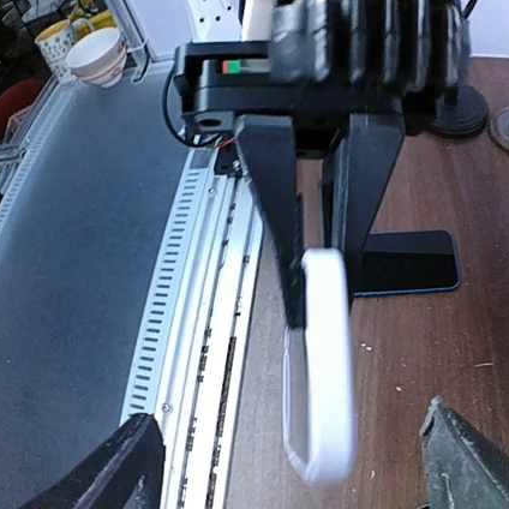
How far forward, along the gripper's axis, is the phone @ 415,262 from the tips of the jaws, in m?

0.304 meters

Is the phone @ 415,262 left or right of the gripper, and by how much, in m?

0.135 meters to the right

